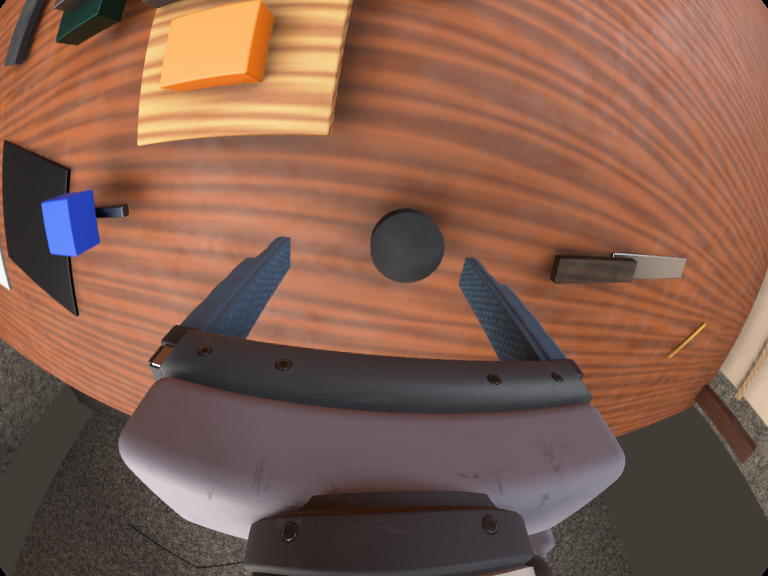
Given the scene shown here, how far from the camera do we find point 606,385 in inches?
14.68

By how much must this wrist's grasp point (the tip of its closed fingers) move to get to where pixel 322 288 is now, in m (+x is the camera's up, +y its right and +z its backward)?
(-0.020, -0.054, -0.061)

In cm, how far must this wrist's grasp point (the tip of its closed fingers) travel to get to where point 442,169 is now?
9.7

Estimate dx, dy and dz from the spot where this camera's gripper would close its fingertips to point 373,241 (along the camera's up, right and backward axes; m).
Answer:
(0.014, -0.003, 0.001)

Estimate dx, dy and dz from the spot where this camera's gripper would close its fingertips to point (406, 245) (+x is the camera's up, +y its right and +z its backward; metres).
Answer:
(0.011, 0.021, 0.003)

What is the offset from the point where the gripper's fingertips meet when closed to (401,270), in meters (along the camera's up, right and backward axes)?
(-0.006, 0.018, -0.005)

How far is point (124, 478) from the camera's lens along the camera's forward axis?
4.427ft

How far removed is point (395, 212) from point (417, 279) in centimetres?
5.4

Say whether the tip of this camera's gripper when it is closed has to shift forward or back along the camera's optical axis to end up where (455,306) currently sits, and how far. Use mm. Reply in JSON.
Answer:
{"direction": "forward", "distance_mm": 76}

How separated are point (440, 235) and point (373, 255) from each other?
0.052m

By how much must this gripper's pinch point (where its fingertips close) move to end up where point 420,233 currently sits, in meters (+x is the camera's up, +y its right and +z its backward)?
(0.019, 0.031, 0.007)

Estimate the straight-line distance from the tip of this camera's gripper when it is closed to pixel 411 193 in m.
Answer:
0.070

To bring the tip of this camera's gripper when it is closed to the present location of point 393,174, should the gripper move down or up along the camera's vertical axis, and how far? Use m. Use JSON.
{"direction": "up", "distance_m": 0.074}

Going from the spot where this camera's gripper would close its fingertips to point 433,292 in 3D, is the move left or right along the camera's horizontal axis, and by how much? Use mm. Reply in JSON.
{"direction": "right", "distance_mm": 53}

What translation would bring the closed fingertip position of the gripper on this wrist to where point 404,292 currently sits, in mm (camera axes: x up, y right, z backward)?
(-24, 24, -66)

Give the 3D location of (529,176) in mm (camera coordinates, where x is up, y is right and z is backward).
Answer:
(101, 132, -224)

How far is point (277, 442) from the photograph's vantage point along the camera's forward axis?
0.160 feet

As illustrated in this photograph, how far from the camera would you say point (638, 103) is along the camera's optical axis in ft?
0.582

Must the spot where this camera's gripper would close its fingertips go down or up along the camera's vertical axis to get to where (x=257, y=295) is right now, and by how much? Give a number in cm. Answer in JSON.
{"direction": "down", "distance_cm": 2.3}

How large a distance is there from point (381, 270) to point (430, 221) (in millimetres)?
52
